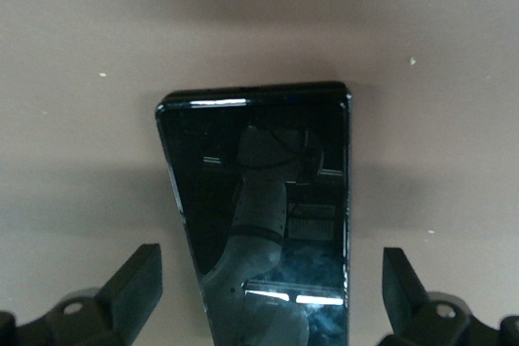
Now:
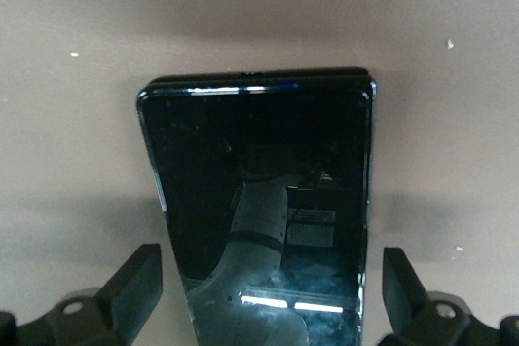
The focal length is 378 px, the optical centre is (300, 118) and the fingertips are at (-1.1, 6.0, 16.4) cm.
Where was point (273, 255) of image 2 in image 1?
[273, 248]
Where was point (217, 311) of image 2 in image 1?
[222, 301]
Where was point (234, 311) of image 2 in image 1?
[237, 302]
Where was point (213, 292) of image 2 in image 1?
[218, 284]
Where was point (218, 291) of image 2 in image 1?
[222, 283]
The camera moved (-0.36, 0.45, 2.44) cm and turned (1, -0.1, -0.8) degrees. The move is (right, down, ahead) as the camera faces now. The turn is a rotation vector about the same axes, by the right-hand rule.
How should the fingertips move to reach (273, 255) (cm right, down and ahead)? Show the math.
Same point in image 1: (273, 248)
Lens distortion: small
Corrected for the turn = (273, 248) rotated by (-1, 0.1, 0.8) degrees = (272, 255)
Parallax in x = 272 - 273 = -1 px, too small to triangulate
Estimated depth ≈ 13.8 cm
Right of the camera = (x - centre x) × depth / focal length = (273 - 300) × 13.8 / 378 = -1.0 cm
Down from the camera = (y - centre y) × depth / focal length = (255 - 118) × 13.8 / 378 = 5.0 cm
From the fingertips = (right, down, depth) - fingertips = (-1.0, 5.0, 13.8) - (-1.1, 6.0, 16.4) = (0.1, -1.0, -2.6) cm
Between the fingers? maybe
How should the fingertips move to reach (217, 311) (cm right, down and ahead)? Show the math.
Same point in image 1: (222, 301)
Lens distortion: small
Corrected for the turn = (222, 301) rotated by (-1, 0.1, 0.8) degrees = (219, 308)
Parallax in y = 308 - 311 = -3 px, too small to triangulate
Estimated depth ≈ 15.3 cm
Right of the camera = (x - centre x) × depth / focal length = (217 - 300) × 15.3 / 378 = -3.4 cm
Down from the camera = (y - centre y) × depth / focal length = (311 - 118) × 15.3 / 378 = 7.8 cm
From the fingertips = (right, down, depth) - fingertips = (-3.4, 7.8, 15.3) - (-1.1, 6.0, 16.4) = (-2.3, 1.8, -1.1) cm
Between the fingers? maybe
